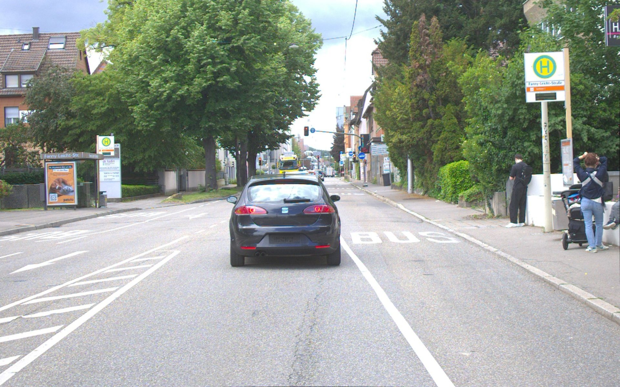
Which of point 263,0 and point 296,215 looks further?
point 263,0

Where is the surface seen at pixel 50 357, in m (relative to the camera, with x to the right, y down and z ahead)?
(-2.00, 1.29, 8.58)

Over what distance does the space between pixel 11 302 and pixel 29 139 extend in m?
66.9

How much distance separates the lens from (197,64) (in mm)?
66629

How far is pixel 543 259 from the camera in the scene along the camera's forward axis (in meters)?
16.8

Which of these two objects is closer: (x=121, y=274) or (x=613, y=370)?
(x=613, y=370)

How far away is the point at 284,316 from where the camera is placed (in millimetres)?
10989

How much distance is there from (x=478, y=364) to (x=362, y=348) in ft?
3.60

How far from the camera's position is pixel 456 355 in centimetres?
858

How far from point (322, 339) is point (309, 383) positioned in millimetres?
1854

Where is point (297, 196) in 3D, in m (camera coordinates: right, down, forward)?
(-0.15, 0.11, 16.28)

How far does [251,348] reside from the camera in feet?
29.0

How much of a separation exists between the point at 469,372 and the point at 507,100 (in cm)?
2267

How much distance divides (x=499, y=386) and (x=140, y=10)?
6579cm

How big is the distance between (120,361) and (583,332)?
4.22 m

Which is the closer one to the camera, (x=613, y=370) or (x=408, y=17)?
(x=613, y=370)

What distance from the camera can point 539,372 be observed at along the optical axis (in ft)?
25.5

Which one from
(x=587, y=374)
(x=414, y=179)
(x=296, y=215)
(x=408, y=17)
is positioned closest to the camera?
(x=587, y=374)

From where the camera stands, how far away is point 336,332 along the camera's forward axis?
9.73 meters

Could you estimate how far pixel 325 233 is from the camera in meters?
16.3

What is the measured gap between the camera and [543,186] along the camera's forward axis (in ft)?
86.0

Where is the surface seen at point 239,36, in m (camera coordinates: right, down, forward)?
(-4.31, -9.53, 69.42)

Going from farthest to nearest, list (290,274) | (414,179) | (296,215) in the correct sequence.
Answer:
1. (414,179)
2. (296,215)
3. (290,274)
